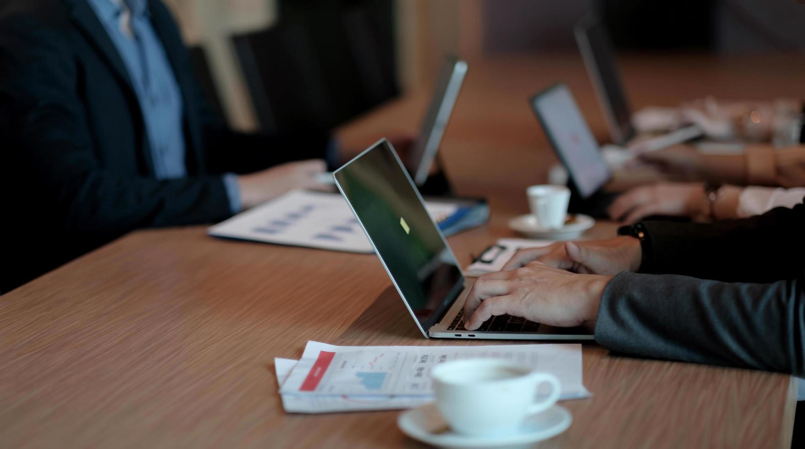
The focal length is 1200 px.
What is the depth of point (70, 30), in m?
1.793
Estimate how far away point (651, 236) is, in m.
1.381
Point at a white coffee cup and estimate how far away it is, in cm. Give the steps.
Position in the image: (490, 394)
Edges: (437, 394), (558, 394)
Span in pixels = 558 - 437 = 121 px
Physical span ≈ 10.0 cm
Distance = focal length · physical span / span in pixels = 1200 · 10.0 / 121 = 99.2 cm
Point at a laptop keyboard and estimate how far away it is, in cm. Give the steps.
Position in the image: (498, 324)
Edges: (451, 323), (538, 325)
Span in pixels = √((538 - 451)² + (325 - 323)²) = 87 px
Physical span ≈ 9.1 cm
Distance = focal length · physical span / span in pixels = 1200 · 9.1 / 87 = 125.5 cm
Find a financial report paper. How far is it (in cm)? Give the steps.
Position in the image: (403, 373)
Edges: (278, 380), (580, 360)
Span in pixels = √((580 - 278)² + (380 - 360)²) = 303 px
Physical span ≈ 28.9 cm
Distance = focal length · physical span / span in pixels = 1200 · 28.9 / 303 = 114.5 cm
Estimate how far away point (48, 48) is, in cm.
175.0
